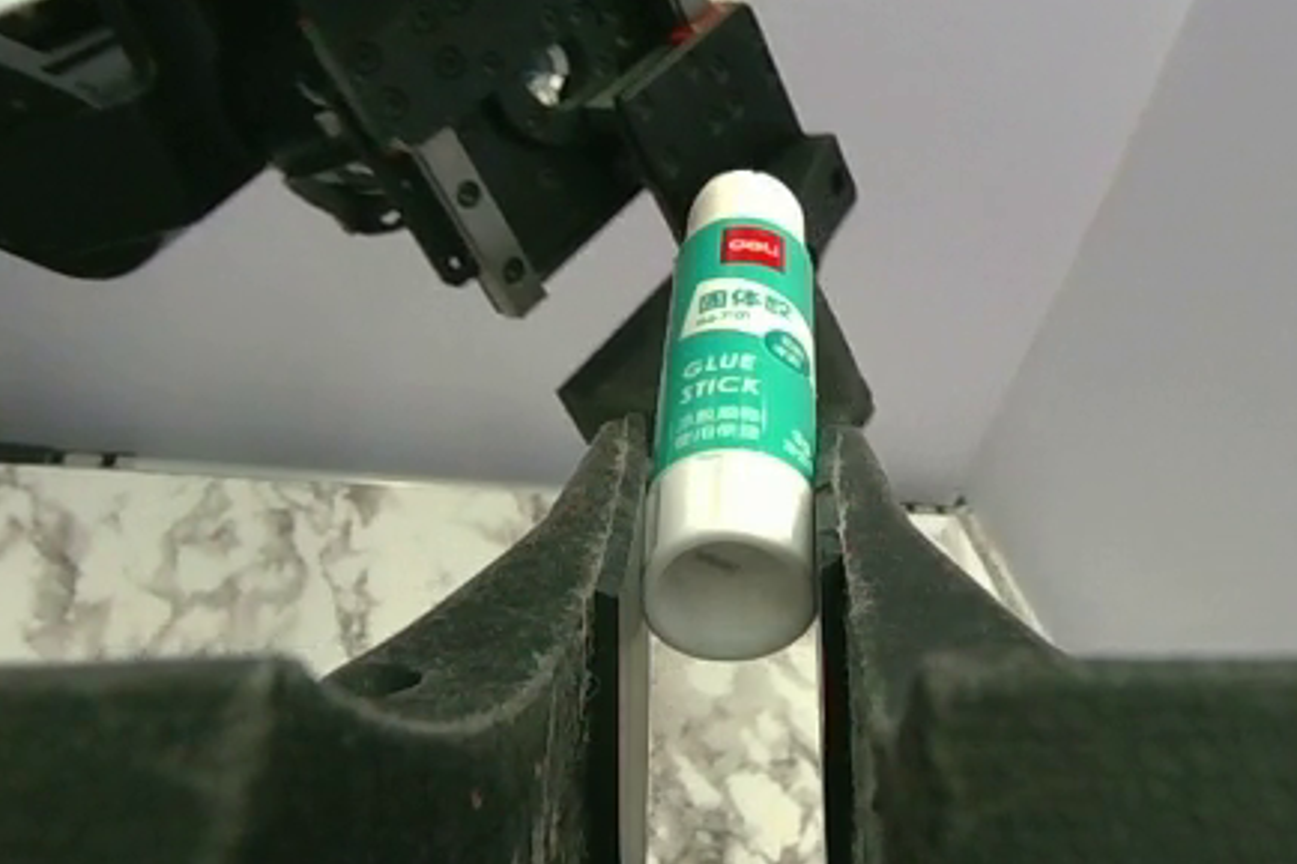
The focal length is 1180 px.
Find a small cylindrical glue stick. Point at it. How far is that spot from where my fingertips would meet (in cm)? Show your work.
Where the fingertips would meet: at (755, 452), depth ≈ 14.9 cm
Small cylindrical glue stick: at (736, 437), depth ≈ 12.5 cm
Forward = object depth − fingertip depth = 12.5 − 14.9 = -2.4 cm
Right of the fingertips ≈ -0.1 cm
Down from the fingertips ≈ -0.5 cm
Distance = √(forward² + right² + down²) = √((-2.4)² + (-0.1)² + (-0.5)²) = 2.5 cm
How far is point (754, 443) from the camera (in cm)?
12.4
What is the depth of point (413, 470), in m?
0.876
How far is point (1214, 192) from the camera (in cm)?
81.4
